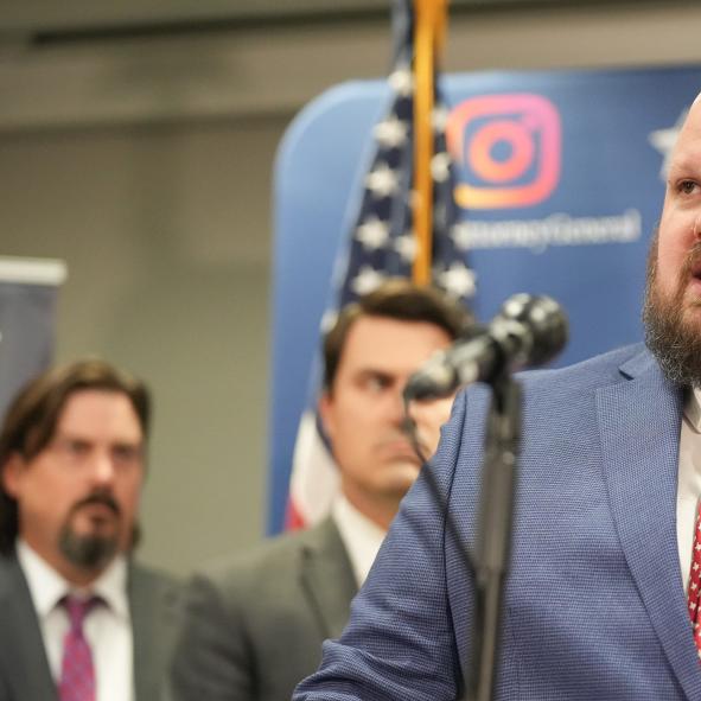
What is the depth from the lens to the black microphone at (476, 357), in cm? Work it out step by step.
Opposite edges: (409, 380), (567, 330)
True span parallel to the image plane ~ 18.9 cm
Apparent span = sqrt((567 - 409)**2 + (380 - 330)**2) = 166 px
Focal length ~ 3140 px
Depth = focal length * true span / apparent span = 3140 * 18.9 / 166 = 357.5 cm
